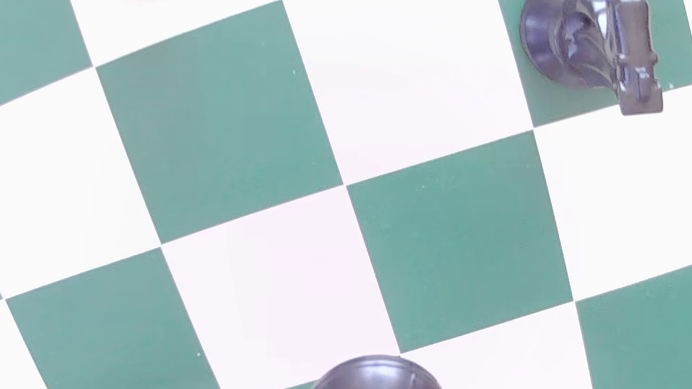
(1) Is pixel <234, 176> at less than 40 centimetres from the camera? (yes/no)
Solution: Yes.
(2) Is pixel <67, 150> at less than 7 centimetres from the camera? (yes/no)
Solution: No.
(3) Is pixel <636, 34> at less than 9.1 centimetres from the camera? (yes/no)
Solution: No.
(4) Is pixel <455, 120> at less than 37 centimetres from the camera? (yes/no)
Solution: Yes.
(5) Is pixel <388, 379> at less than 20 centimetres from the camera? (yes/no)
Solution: Yes.
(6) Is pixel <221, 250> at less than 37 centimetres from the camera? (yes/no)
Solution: Yes.
